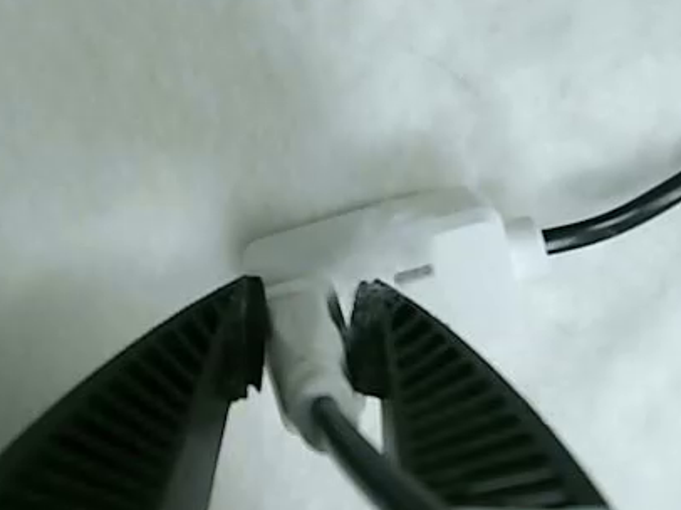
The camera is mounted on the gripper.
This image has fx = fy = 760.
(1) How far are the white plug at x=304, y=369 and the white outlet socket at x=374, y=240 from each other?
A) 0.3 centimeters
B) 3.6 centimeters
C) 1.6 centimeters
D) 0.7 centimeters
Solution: B
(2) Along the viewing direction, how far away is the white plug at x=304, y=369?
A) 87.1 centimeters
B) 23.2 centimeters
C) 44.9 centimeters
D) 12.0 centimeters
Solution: D
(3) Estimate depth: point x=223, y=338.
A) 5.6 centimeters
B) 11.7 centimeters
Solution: B
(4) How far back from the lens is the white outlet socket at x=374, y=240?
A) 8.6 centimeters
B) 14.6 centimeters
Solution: B
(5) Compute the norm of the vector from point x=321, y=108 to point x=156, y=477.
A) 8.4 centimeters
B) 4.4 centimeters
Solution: A
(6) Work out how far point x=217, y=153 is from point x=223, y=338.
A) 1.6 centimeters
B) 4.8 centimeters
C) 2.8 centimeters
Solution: B
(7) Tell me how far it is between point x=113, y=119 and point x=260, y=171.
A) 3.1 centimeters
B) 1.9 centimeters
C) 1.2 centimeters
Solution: A
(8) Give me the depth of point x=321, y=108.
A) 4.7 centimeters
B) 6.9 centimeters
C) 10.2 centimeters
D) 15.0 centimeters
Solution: D
